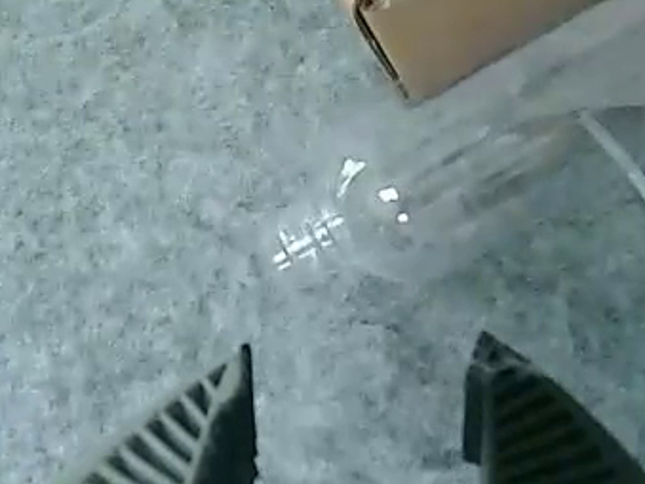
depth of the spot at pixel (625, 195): 0.184 meters
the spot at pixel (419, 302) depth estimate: 0.195 meters
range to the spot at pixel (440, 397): 0.191 meters
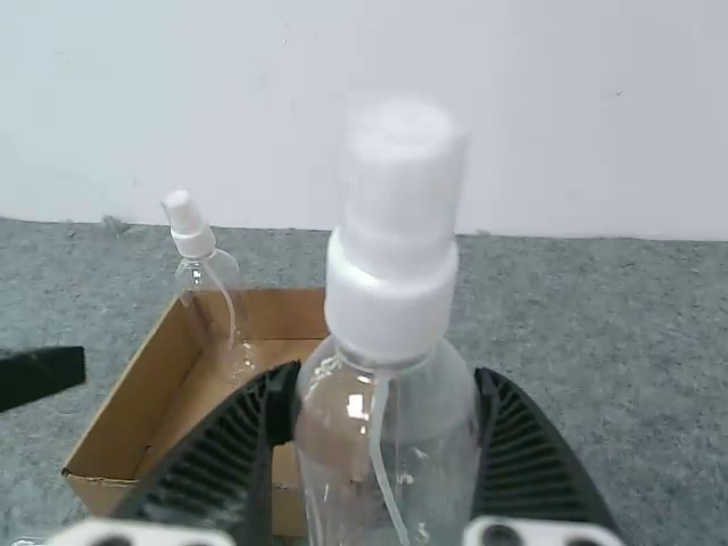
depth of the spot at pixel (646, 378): 0.331 meters
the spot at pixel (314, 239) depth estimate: 0.511 meters
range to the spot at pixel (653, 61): 0.369 meters
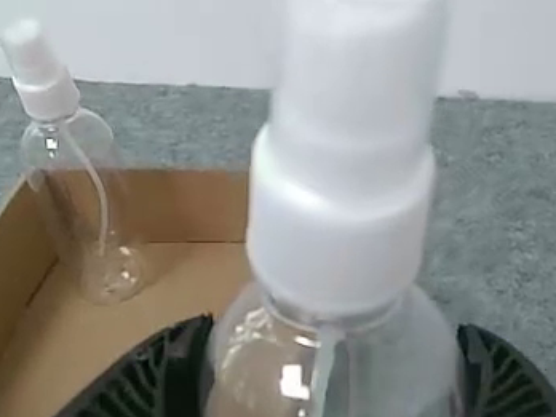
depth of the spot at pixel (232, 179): 0.357 meters
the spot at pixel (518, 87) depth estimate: 0.452 meters
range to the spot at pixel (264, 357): 0.111 meters
